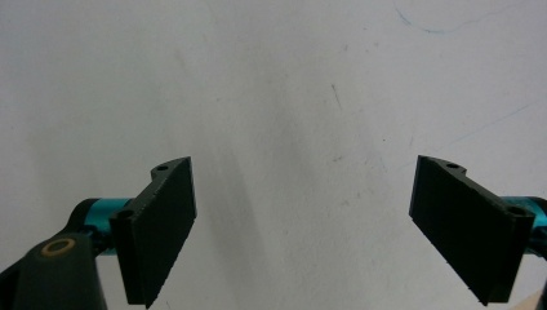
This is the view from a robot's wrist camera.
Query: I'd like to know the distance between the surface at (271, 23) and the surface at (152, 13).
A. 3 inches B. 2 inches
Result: A
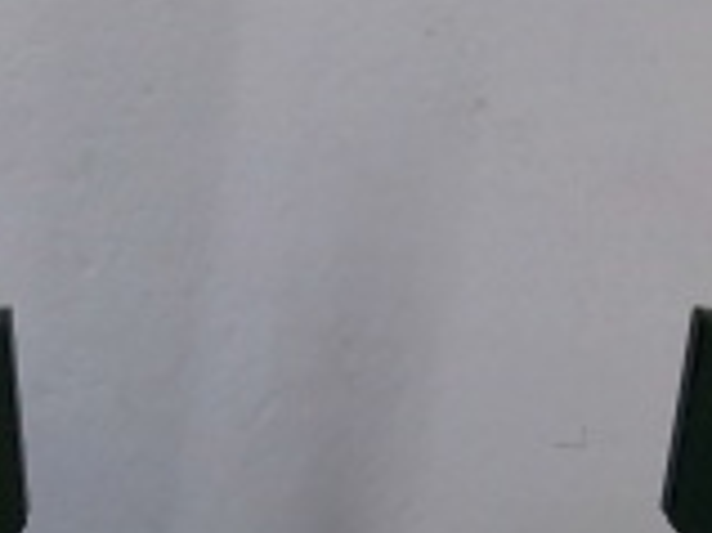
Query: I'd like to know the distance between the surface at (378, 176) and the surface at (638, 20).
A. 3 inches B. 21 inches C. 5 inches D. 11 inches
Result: A
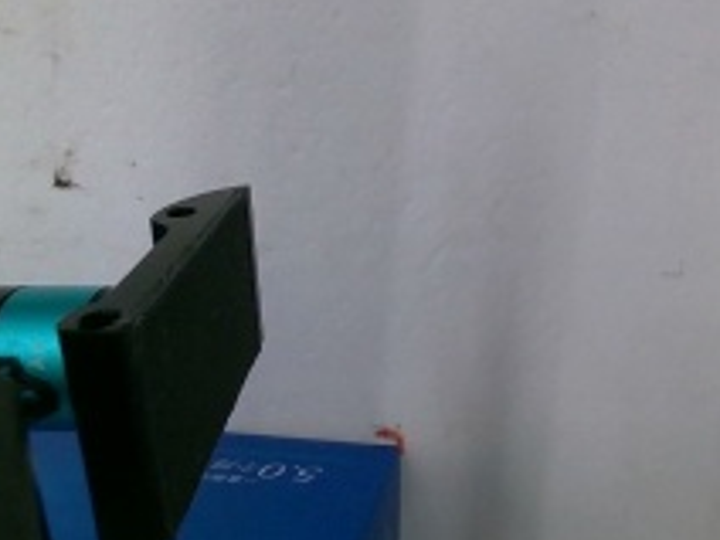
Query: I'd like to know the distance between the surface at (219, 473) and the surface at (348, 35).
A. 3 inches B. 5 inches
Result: B
